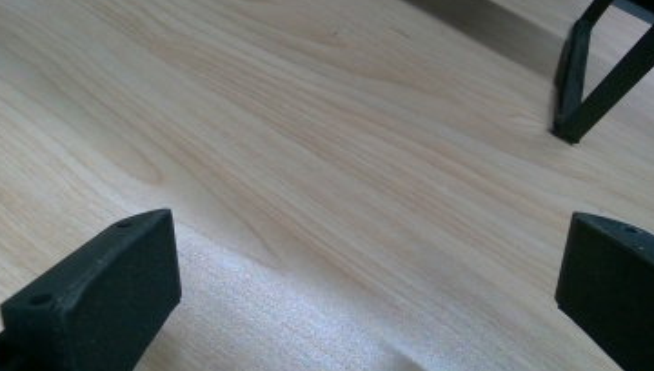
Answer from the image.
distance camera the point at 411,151 241 mm
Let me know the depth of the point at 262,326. 152 mm
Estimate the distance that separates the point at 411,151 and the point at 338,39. 117 mm
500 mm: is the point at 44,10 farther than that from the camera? no
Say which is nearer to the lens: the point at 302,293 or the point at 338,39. the point at 302,293
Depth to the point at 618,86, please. 257 mm
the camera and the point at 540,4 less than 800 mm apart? yes
